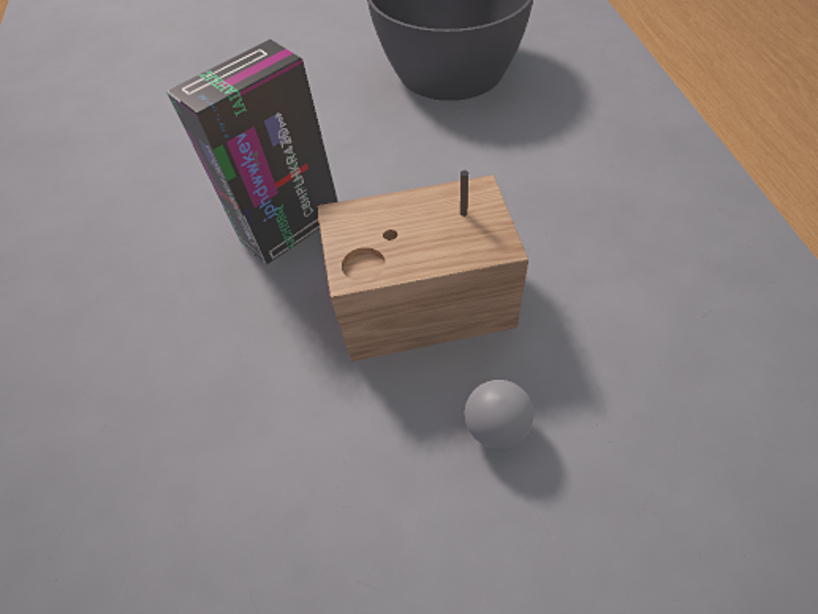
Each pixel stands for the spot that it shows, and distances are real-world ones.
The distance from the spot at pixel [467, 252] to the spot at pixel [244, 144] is 6 in.
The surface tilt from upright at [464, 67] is 16°.
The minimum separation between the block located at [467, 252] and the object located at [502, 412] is 2 in.
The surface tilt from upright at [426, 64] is 15°.
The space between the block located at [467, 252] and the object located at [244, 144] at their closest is 2 in.
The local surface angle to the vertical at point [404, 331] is 0°.
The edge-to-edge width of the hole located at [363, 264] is 1 in.
